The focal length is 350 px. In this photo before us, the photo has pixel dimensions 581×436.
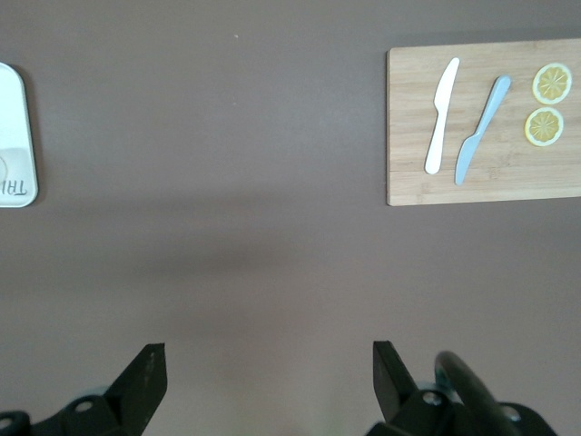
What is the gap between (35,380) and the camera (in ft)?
2.068

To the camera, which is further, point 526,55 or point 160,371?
point 526,55

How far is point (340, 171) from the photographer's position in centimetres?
56.6

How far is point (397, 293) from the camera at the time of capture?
605 mm

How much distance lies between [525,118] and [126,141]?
0.625 meters

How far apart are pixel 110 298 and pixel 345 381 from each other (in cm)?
44.2

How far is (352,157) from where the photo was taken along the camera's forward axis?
562 mm

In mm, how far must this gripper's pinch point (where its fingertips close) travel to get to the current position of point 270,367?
510

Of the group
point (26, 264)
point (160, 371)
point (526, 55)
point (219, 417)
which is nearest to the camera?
point (160, 371)

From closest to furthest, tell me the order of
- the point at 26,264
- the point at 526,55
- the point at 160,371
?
the point at 160,371
the point at 526,55
the point at 26,264

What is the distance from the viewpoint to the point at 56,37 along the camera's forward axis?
1.721 feet

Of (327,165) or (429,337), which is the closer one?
(327,165)

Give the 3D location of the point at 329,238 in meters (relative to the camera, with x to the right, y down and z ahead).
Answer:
(0.061, 0.032, 0.586)

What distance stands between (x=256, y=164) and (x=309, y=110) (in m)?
0.119

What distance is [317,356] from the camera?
2.055ft

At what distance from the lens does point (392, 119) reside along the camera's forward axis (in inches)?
21.19

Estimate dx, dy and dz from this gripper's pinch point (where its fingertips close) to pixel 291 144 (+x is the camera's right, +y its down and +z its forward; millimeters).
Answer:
(10, -178, 394)

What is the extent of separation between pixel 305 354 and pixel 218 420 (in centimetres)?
21.0

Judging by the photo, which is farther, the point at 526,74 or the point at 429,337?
the point at 429,337

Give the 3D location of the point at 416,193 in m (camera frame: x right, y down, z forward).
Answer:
(0.197, -0.042, 0.558)

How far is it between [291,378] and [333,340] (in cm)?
10.6

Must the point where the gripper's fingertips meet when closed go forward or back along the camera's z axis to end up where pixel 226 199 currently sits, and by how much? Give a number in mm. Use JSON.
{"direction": "forward", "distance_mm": 409}

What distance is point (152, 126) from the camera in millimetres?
550

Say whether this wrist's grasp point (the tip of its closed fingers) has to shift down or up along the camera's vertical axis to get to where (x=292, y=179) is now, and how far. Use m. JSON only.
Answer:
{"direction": "up", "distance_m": 0.124}

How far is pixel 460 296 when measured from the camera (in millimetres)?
607

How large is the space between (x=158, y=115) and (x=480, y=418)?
1.852ft

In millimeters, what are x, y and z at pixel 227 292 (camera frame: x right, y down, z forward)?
(-112, 126, 602)
